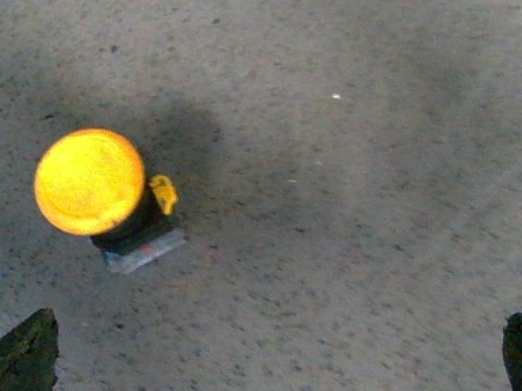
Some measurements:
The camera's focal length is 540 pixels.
The yellow button lies ahead of the gripper tips, along the gripper axis, by 0.09 m.
The side of the gripper that the yellow button is on is the left.
